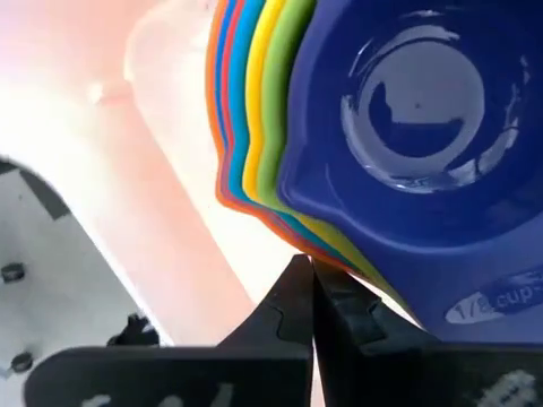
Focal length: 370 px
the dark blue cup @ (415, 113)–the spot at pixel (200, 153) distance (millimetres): 75
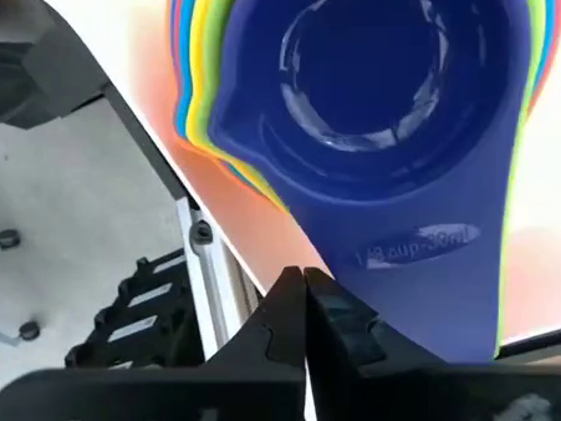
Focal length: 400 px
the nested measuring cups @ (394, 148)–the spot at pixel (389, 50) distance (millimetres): 21
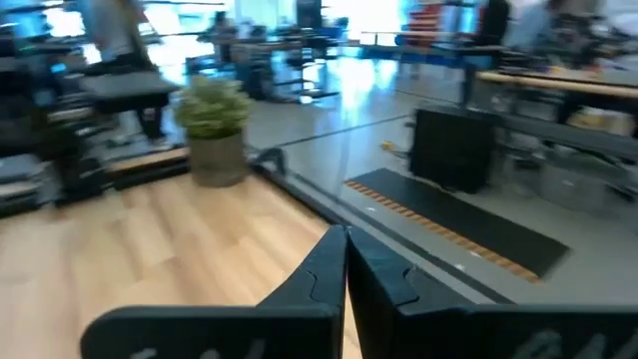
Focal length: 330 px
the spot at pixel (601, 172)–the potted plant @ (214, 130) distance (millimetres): 2974
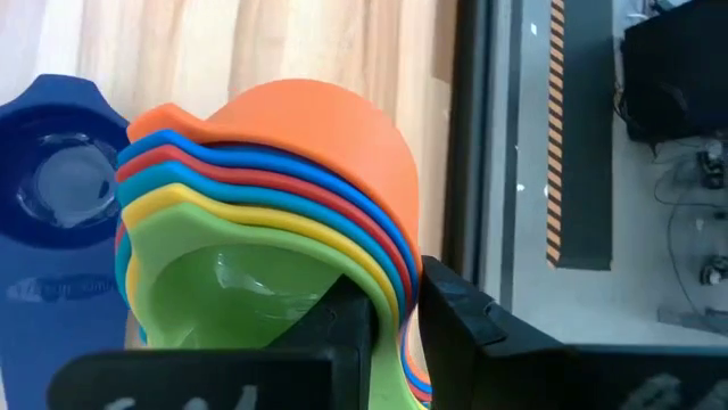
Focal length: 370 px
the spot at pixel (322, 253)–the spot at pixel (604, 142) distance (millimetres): 2162
